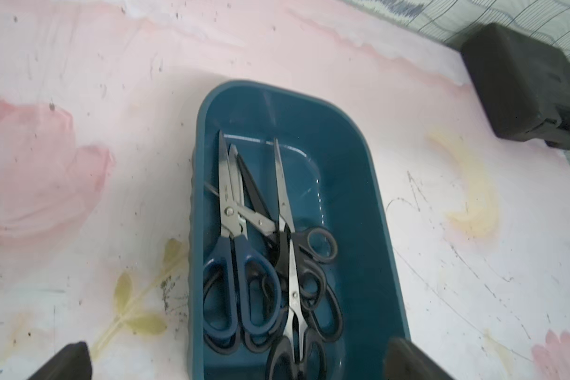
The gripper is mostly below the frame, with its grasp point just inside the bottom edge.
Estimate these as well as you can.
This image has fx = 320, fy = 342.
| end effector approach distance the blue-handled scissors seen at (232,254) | 151 millimeters |
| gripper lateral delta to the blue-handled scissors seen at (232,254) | 6 millimeters left |
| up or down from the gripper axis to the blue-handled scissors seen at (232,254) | down |
